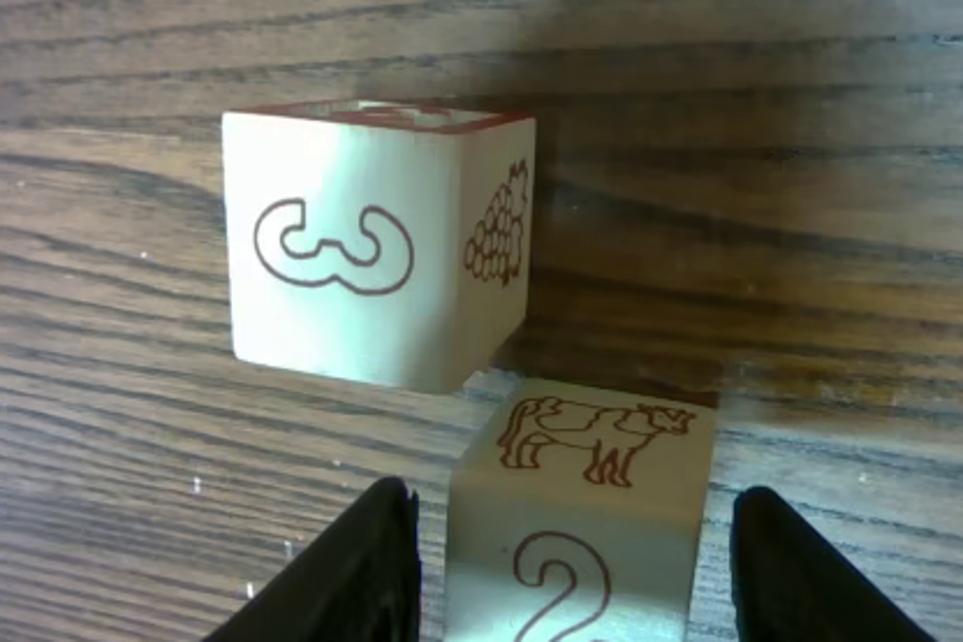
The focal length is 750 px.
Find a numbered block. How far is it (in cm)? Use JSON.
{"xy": [582, 473], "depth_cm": 9.3}
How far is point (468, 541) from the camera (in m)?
0.092
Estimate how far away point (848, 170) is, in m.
0.101
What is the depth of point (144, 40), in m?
0.119
